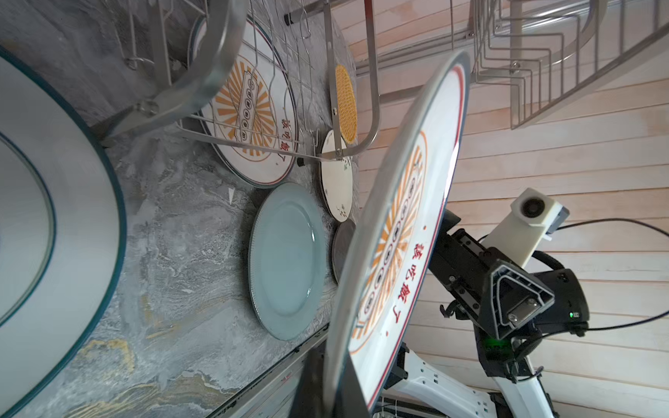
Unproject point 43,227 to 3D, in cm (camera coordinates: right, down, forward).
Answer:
(-18.2, 1.0, 15.5)

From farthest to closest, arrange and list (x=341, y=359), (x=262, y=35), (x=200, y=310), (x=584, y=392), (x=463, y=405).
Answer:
(x=584, y=392), (x=463, y=405), (x=262, y=35), (x=200, y=310), (x=341, y=359)

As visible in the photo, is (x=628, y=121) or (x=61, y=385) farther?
(x=628, y=121)

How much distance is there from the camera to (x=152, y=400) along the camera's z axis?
21.1cm

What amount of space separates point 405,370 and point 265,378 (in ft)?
0.876

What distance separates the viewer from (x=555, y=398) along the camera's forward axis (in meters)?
0.668

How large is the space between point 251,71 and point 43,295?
303 millimetres

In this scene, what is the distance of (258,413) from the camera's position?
1.081 ft

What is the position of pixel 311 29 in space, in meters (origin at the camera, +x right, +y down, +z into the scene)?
(-0.049, -0.350, 0.543)

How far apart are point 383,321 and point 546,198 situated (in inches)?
8.76

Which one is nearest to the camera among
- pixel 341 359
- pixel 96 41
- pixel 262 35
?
pixel 341 359

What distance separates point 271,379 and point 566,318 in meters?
0.370

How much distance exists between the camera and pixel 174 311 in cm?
23.4

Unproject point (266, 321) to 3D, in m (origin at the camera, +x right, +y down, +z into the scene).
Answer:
(-0.088, 0.135, 0.327)

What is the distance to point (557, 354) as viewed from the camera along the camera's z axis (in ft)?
2.206

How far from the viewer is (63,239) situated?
0.532ft

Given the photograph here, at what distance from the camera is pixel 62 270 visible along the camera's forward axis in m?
0.160

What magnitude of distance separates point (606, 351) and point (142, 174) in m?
0.997

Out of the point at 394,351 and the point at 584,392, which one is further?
the point at 584,392

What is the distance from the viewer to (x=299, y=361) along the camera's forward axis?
0.431 metres

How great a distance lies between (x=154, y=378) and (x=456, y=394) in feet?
1.677

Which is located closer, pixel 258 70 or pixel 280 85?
pixel 258 70

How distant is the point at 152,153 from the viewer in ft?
0.735
